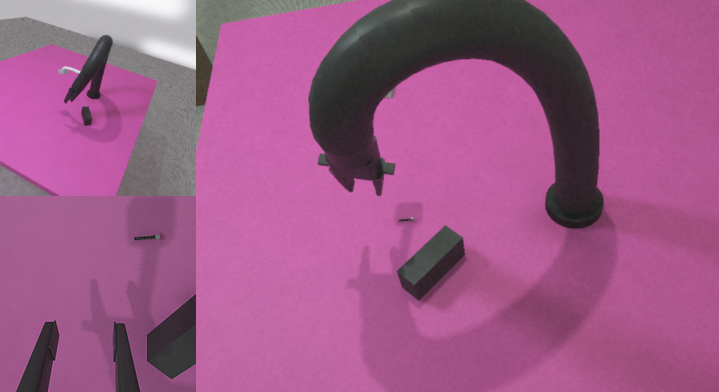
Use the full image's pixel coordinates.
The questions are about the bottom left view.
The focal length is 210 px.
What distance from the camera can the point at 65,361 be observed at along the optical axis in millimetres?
313

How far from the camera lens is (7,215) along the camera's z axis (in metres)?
0.232

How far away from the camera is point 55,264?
9.69 inches

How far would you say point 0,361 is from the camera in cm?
34.2

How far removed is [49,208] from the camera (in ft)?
0.718

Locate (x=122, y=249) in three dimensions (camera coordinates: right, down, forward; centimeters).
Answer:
(2.6, -4.7, 22.3)

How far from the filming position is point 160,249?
0.705 feet

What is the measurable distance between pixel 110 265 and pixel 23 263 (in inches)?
4.18

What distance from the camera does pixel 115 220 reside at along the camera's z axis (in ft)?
0.692

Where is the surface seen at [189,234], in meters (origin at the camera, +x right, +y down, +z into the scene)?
(0.088, -0.057, 0.203)

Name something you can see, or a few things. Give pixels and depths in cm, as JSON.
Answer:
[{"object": "bolt", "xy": [151, 237], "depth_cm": 20.7}]

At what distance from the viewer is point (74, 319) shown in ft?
0.906
